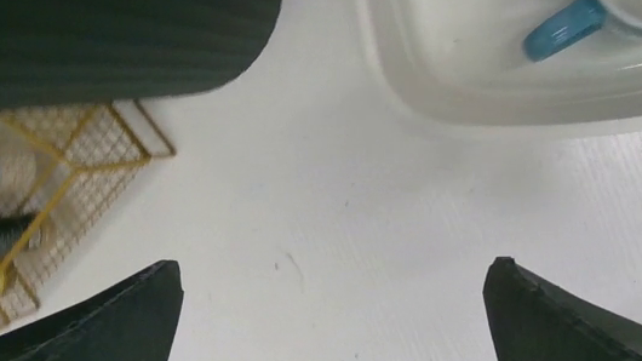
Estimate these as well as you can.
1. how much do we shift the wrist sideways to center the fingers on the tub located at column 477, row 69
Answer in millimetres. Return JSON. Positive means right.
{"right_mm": 101}
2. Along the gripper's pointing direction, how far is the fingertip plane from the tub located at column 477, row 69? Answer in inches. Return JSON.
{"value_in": 9.1}
